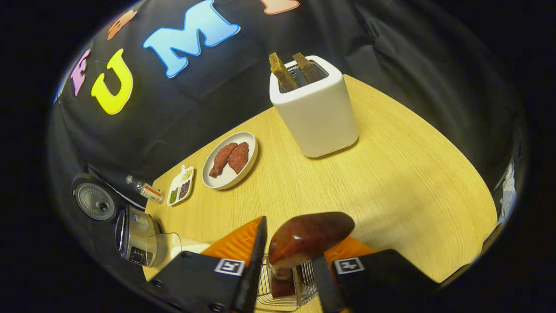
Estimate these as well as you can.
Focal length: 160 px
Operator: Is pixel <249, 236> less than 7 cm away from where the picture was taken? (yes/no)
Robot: no
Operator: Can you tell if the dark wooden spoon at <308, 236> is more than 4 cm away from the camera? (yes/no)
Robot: yes
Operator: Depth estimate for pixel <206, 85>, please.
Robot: roughly 54.6 cm
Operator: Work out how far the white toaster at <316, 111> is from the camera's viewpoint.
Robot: roughly 22.3 cm
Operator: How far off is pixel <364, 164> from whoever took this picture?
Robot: roughly 25.1 cm
